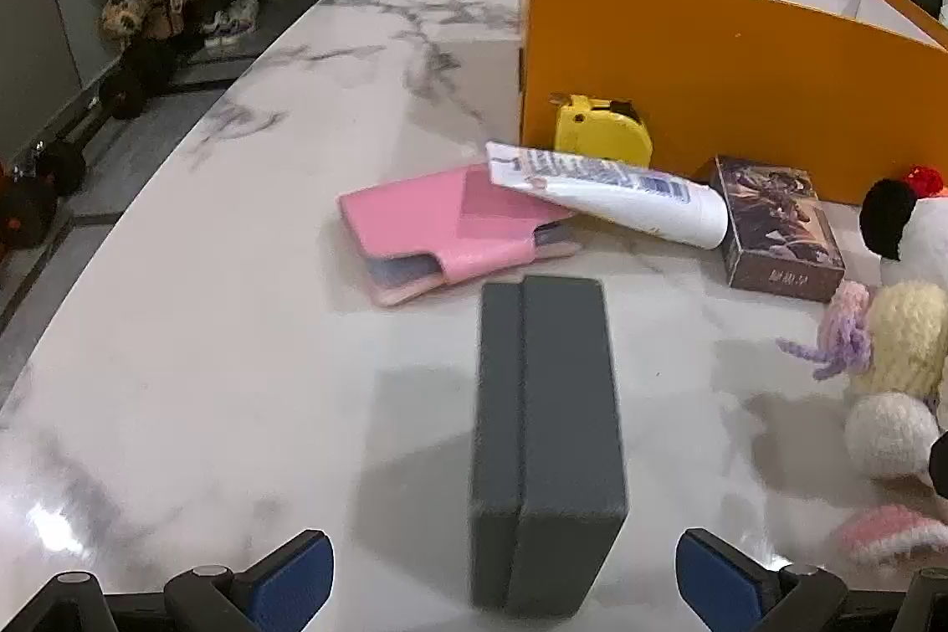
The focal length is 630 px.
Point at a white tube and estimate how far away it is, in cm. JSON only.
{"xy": [649, 201], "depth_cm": 26.0}
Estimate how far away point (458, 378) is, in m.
0.242
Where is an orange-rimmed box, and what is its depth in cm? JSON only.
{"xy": [742, 50], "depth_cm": 26.6}
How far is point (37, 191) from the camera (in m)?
1.382
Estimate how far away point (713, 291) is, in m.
0.278
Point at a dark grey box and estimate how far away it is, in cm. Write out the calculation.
Location: (547, 462)
Endpoints: (474, 446), (622, 446)
Apparent size = 622 − 474 = 148 px
Real size ≈ 3.3 cm
Distance = focal length × real size ÷ apparent size = 630 × 3.3 ÷ 148 = 14.0 cm
